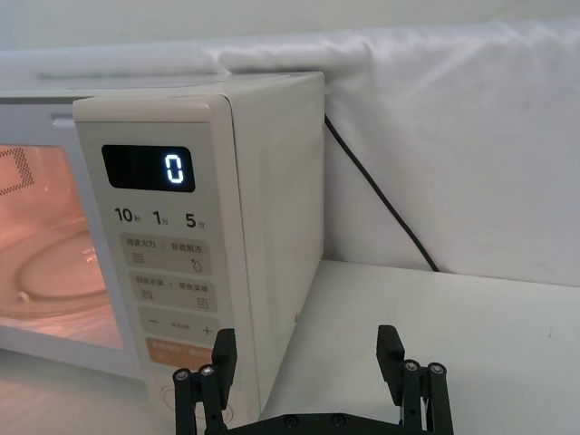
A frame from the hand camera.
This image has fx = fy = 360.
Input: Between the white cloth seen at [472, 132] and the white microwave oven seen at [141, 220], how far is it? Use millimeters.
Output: 361 millimeters.
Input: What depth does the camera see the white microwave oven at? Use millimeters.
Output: 201 millimeters.
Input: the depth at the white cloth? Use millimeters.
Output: 397 millimeters.
